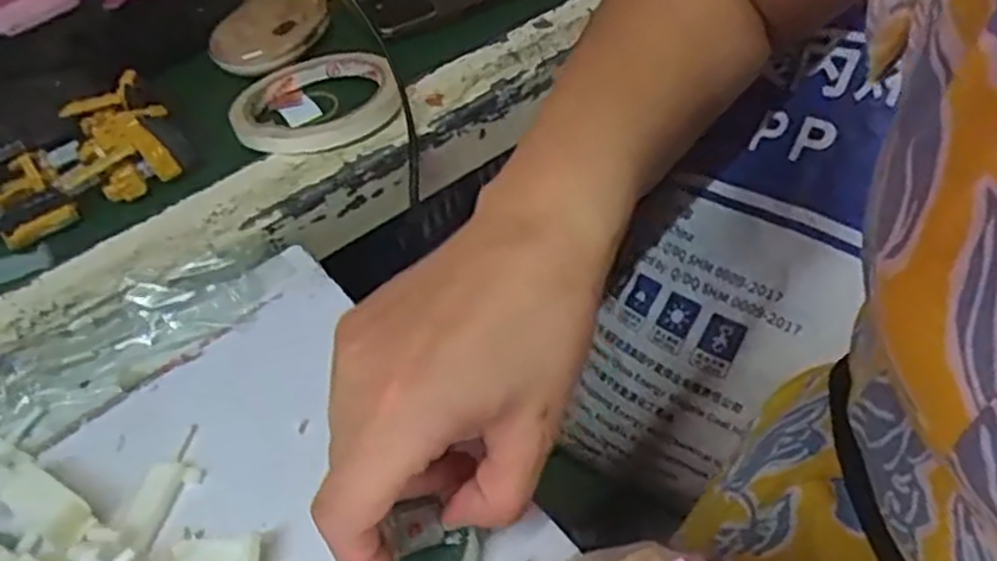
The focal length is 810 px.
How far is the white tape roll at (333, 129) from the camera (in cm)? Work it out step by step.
Endpoints: (234, 134), (396, 82)
True size ≈ 9.7 cm
Size in the image = √((396 - 234)² + (134 - 82)²) = 170 px
Distance from the camera = focal length · true size / size in the image = 810 · 9.7 / 170 = 46.2 cm
